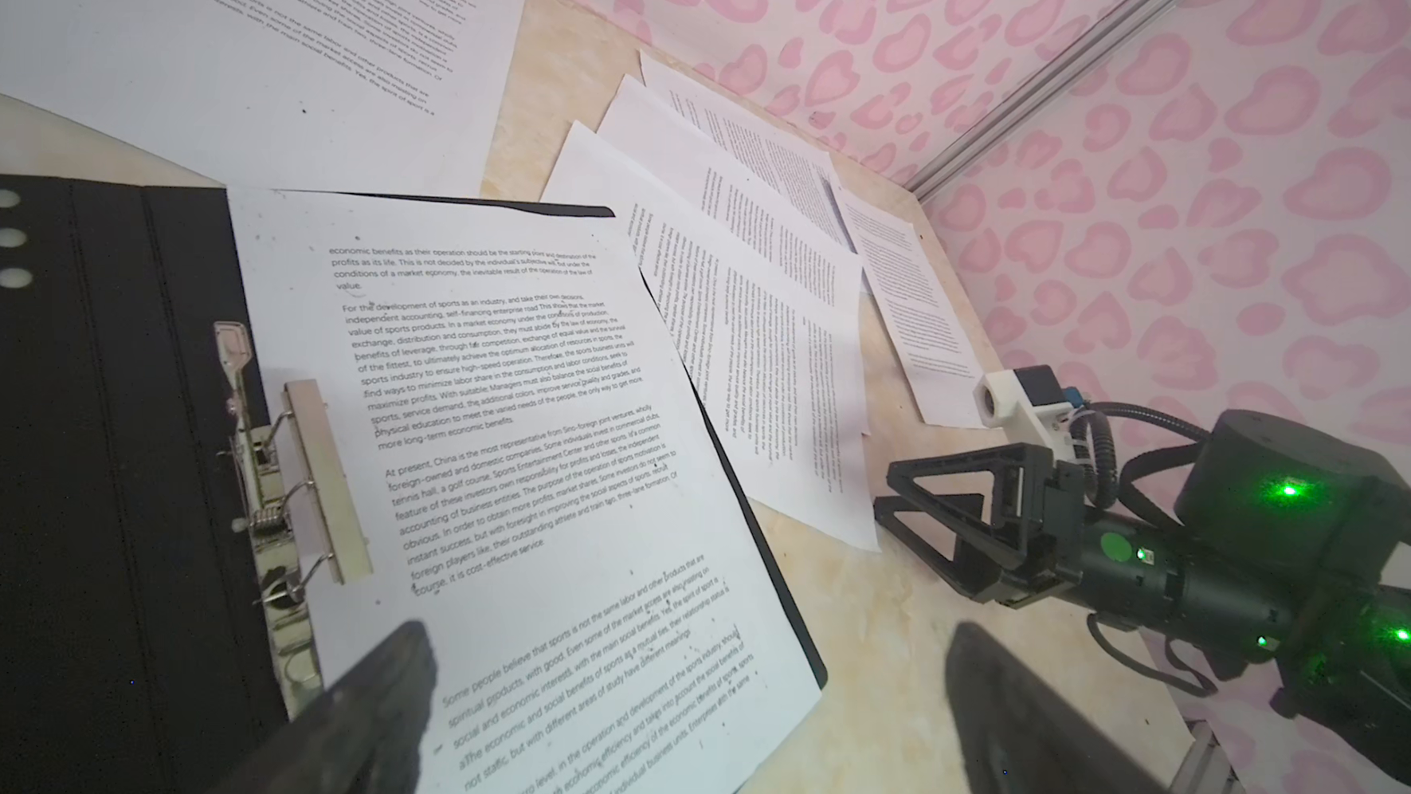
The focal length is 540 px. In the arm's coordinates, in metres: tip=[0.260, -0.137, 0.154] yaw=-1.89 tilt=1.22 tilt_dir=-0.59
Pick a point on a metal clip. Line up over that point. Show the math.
Metal clip: pixel (295, 481)
Going straight down, the gripper lands at: (435, 726)
Error right in the picture ≈ -0.068 m
Error up in the picture ≈ 0.066 m
Picture right, in the arm's axes = (cos(yaw), sin(yaw)) = (cos(-1.89), sin(-1.89)) = (-0.314, -0.949)
Picture up, in the arm's axes = (-sin(yaw), cos(yaw)) = (0.949, -0.314)
Move = error right × picture right + error up × picture up = -0.068 × (-0.314, -0.949) + 0.066 × (0.949, -0.314) = (0.084, 0.044) m
Goal = tip + move = (0.260, -0.137) + (0.084, 0.044) = (0.344, -0.093) m
Distance to move = √(0.084² + 0.044²) = 0.095 m
Lined up to begin with (within 0.02 m)? 0.095 ≥ 0.02, so no
